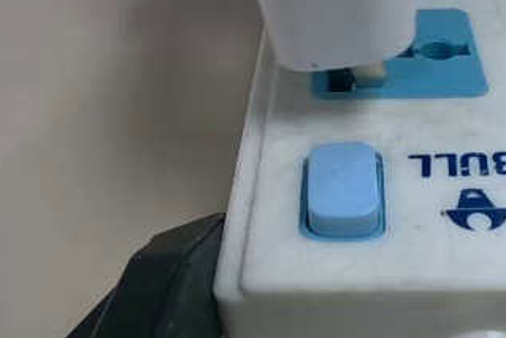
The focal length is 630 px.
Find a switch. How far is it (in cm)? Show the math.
Pixel: (345, 192)
Edge pixels: (302, 191), (383, 191)
Size in pixels = 383 - 302 = 81 px
Real size: about 1.2 cm
Distance = focal length * real size / size in pixels = 630 * 1.2 / 81 = 9.3 cm
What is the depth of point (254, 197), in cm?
9.8
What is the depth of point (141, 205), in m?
0.141
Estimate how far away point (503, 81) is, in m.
0.117
